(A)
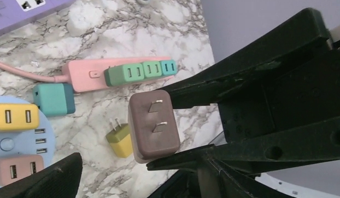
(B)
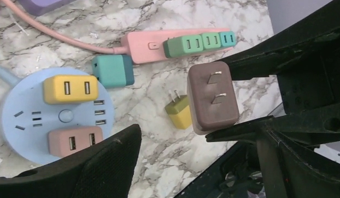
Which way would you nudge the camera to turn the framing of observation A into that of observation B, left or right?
Left
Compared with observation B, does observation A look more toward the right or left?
Right
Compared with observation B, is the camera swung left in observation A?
No
